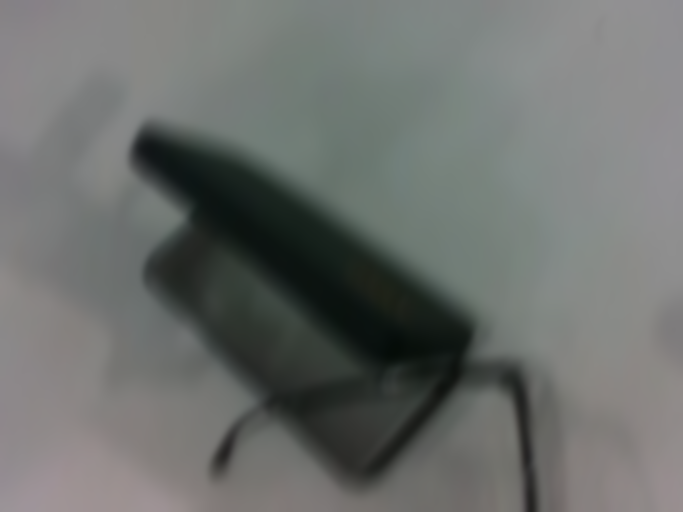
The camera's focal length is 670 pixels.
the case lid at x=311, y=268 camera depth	24.6 cm
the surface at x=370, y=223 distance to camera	33.7 cm
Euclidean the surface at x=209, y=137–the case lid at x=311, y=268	18.0 cm
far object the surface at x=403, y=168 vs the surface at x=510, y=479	the surface at x=403, y=168
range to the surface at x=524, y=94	34.4 cm
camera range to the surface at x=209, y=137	39.6 cm
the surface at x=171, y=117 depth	41.5 cm
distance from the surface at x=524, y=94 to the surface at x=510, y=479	19.0 cm
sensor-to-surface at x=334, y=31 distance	41.2 cm
